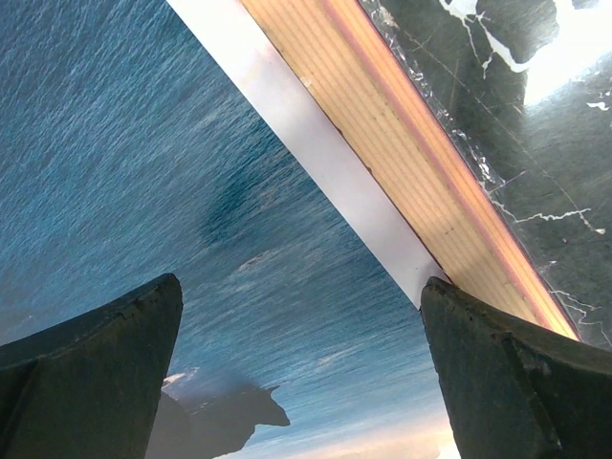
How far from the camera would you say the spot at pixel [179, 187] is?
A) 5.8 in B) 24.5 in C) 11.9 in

A)

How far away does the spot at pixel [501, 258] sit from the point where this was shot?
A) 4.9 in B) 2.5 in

A)

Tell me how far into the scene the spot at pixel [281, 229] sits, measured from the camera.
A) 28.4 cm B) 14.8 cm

B)

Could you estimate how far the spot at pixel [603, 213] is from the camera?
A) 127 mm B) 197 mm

A)

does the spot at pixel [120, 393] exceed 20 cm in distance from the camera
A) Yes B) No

B)

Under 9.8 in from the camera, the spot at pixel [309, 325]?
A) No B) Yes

B)

